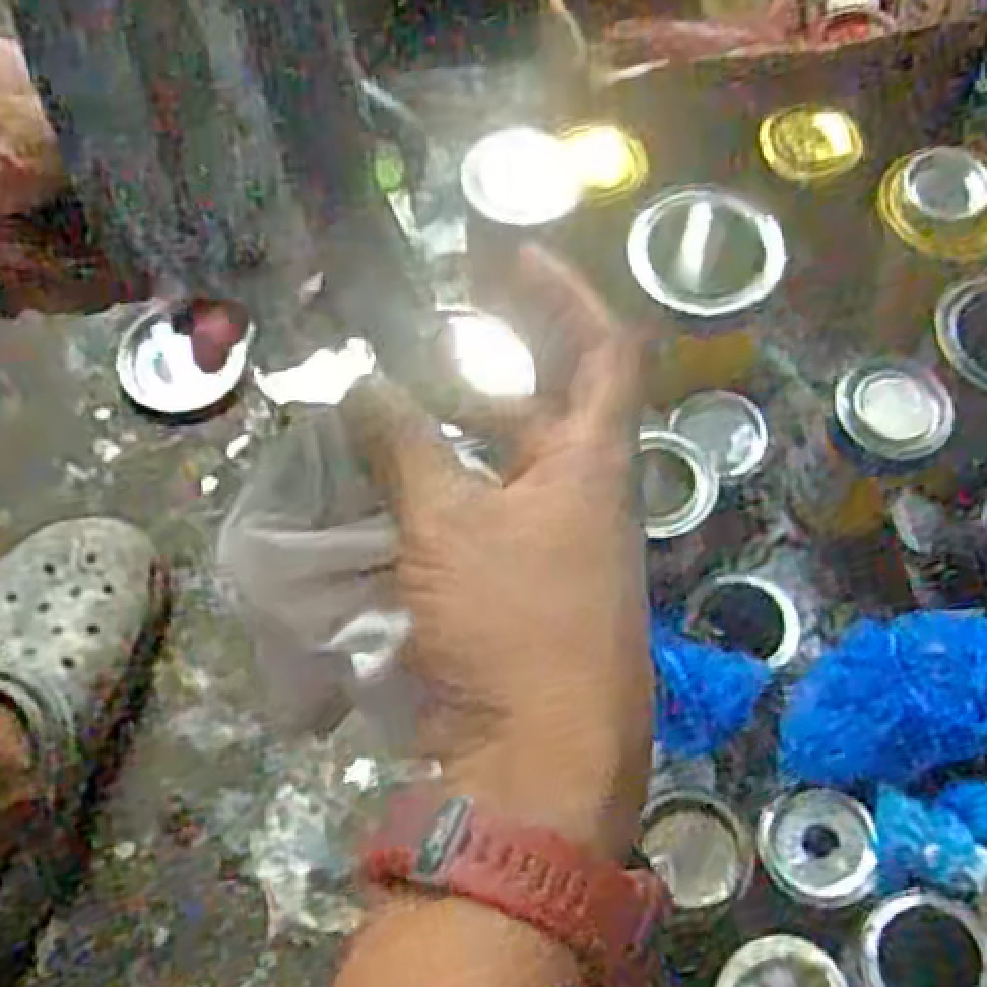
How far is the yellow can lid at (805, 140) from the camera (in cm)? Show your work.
Endpoints: (758, 145), (865, 146)
Real size ≈ 7.6 cm
Size in pixels = sqrt((865 - 758)^2 + (146 - 145)^2) = 107 px
Focal length ≈ 1220 px
Distance from the camera = focal length * real size / size in pixels = 1220 * 7.6 / 107 = 86.7 cm
